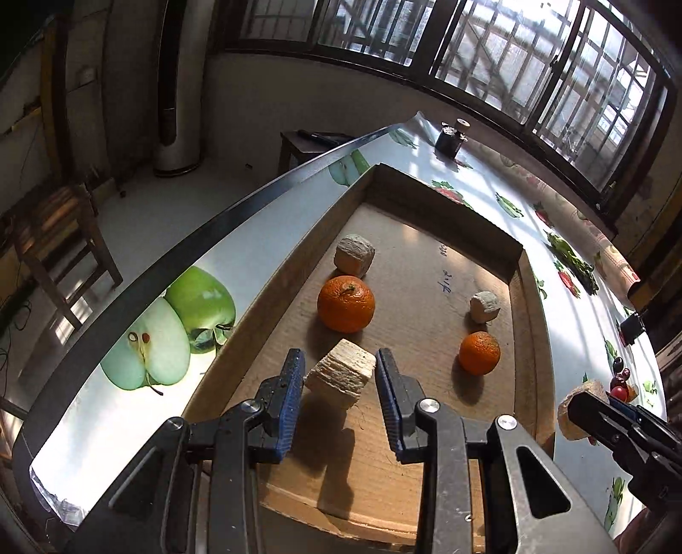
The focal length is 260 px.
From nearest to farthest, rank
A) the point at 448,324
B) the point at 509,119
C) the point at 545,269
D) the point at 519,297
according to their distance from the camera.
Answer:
the point at 448,324
the point at 519,297
the point at 545,269
the point at 509,119

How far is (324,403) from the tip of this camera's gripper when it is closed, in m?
0.03

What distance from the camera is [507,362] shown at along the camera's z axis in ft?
0.61

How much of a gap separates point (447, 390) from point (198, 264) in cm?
18.1

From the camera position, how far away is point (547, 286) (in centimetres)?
29.3

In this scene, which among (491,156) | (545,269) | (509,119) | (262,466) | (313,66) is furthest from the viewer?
(313,66)

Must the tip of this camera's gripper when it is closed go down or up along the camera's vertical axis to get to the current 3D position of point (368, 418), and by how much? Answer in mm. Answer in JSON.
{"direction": "down", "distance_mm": 40}

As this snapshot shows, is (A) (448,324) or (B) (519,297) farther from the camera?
(B) (519,297)

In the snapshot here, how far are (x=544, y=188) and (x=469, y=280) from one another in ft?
1.81

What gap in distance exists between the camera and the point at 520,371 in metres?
0.18

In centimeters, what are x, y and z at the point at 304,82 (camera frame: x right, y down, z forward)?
(-19.0, -109.9, 108.7)

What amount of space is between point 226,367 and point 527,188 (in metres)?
0.74

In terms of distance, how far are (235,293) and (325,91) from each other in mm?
1390

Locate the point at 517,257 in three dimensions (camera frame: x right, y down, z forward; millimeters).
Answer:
(211, -35, 259)

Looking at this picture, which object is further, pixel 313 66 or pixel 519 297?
pixel 313 66

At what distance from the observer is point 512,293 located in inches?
9.60

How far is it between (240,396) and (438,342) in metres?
0.14

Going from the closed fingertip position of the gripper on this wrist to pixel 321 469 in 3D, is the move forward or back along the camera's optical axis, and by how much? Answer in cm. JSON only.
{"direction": "back", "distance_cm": 1.9}

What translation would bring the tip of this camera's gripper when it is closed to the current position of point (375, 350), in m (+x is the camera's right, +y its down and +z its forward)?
(0.023, 0.006, 0.033)

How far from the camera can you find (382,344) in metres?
0.17

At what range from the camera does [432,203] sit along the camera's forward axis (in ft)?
0.88

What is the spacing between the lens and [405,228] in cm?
25.7

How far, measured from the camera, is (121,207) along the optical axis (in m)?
1.14

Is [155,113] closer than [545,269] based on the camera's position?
No

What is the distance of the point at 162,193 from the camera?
4.256 ft

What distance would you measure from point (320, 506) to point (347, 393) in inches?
2.67

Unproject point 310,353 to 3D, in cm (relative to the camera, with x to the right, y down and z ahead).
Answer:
(-1.7, 3.9, 15.2)
